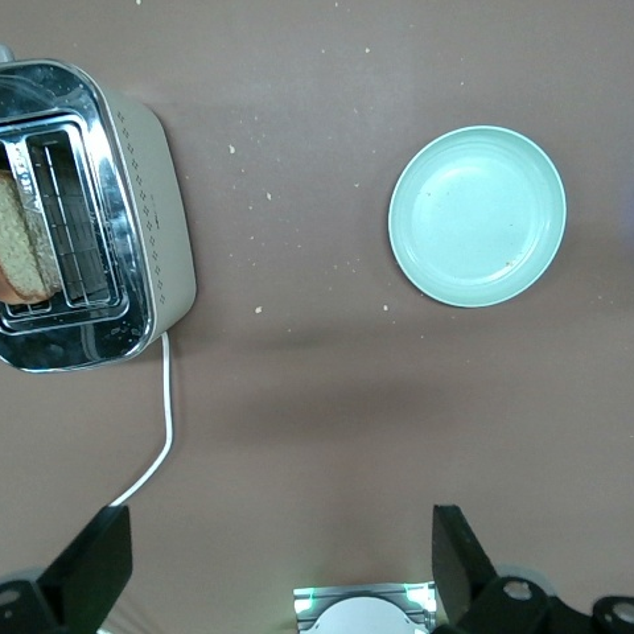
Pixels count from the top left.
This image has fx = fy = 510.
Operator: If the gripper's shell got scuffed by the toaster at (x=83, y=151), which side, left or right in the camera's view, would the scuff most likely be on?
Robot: left
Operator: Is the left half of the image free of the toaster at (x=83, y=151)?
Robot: no
